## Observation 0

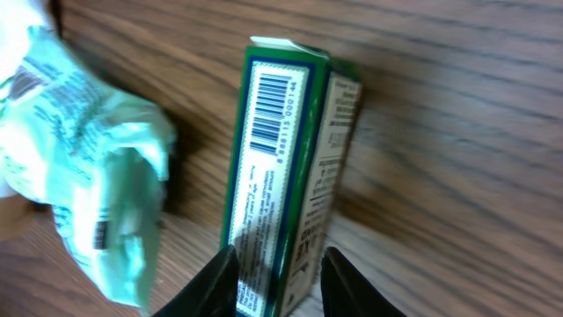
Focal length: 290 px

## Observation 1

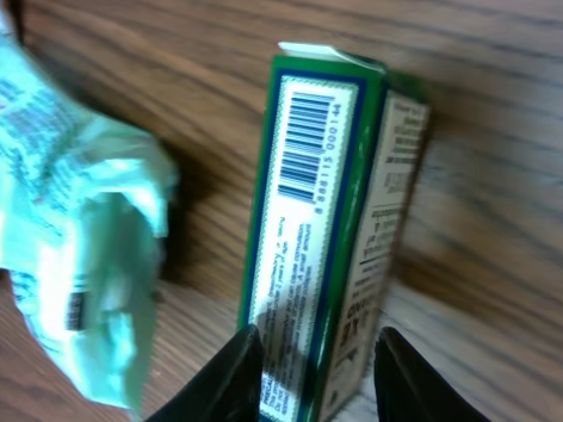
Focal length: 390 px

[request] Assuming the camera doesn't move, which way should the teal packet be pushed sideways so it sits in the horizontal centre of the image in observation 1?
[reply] right
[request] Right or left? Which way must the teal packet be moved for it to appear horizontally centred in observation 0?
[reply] right
